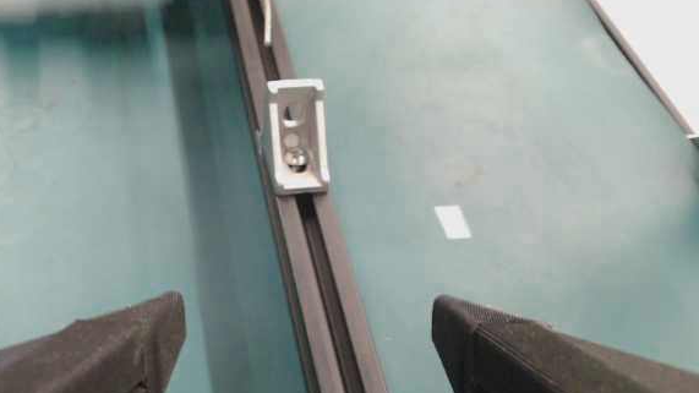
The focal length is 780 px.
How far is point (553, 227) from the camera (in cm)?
32.0
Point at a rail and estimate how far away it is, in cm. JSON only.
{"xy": [332, 356], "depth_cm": 22.5}
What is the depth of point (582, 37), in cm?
41.4
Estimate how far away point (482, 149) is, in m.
0.347
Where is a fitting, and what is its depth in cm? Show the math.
Position in the image: (296, 136)
Endpoints: (295, 78), (300, 192)
Size in the image = √((300 - 295)² + (192 - 78)²) = 114 px
Physical size ≈ 3.8 cm
Distance = focal length × physical size / size in the image = 780 × 3.8 / 114 = 26.0 cm
